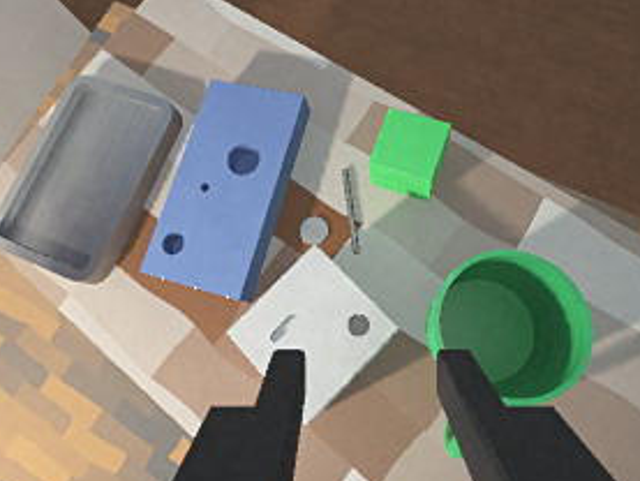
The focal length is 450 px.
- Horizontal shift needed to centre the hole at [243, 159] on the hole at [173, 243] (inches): 3.2
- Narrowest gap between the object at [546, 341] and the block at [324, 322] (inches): 0.7
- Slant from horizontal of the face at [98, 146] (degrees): 0
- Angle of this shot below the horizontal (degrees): 74
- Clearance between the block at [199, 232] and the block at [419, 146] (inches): 2.6
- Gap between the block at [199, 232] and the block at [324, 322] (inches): 0.7
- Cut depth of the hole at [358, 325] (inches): 0.8
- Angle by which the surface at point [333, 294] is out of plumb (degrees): 90
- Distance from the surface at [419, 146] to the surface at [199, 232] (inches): 6.7
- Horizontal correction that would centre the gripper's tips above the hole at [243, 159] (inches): 7.0
